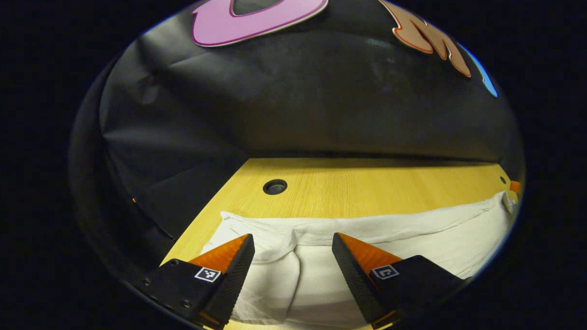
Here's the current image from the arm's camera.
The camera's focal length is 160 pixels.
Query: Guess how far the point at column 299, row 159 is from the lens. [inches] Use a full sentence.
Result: The camera sees the point at column 299, row 159 at a depth of 15.8 inches.
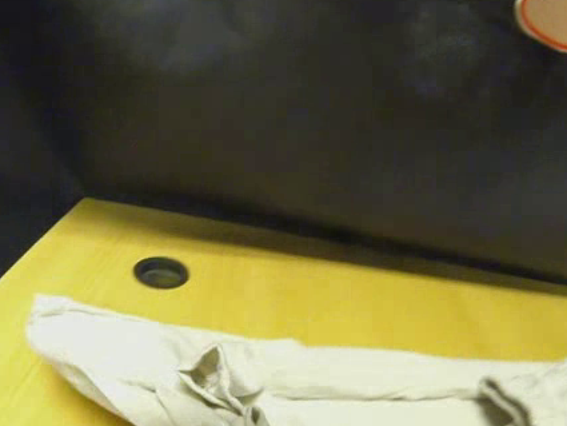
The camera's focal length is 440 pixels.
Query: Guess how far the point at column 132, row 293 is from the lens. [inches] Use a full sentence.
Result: The camera sees the point at column 132, row 293 at a depth of 15.0 inches.
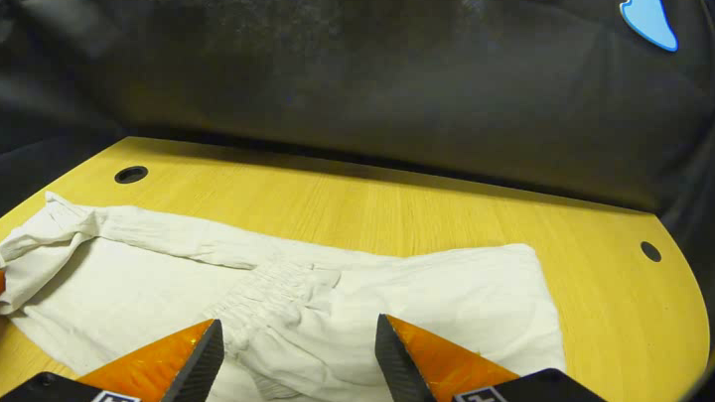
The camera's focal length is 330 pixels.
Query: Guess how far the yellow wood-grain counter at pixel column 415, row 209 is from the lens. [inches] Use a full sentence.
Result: The camera sees the yellow wood-grain counter at pixel column 415, row 209 at a depth of 17.2 inches.
